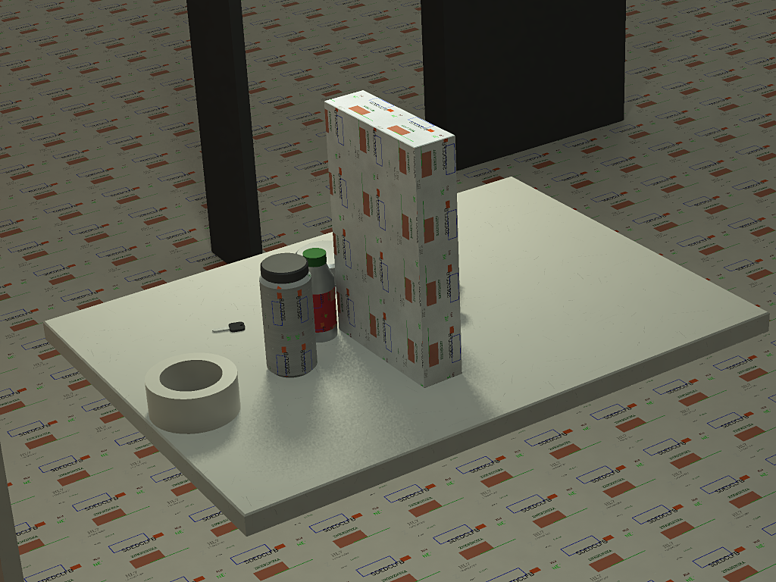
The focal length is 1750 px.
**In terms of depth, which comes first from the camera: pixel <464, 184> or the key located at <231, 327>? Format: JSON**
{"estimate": "key located at <231, 327>"}

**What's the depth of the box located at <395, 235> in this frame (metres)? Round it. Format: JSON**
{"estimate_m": 2.1}

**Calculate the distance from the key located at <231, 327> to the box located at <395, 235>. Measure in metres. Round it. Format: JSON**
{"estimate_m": 0.3}

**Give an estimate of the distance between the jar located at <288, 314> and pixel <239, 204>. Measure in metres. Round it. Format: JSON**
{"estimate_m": 2.2}

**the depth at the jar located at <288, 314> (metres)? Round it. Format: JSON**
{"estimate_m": 2.1}

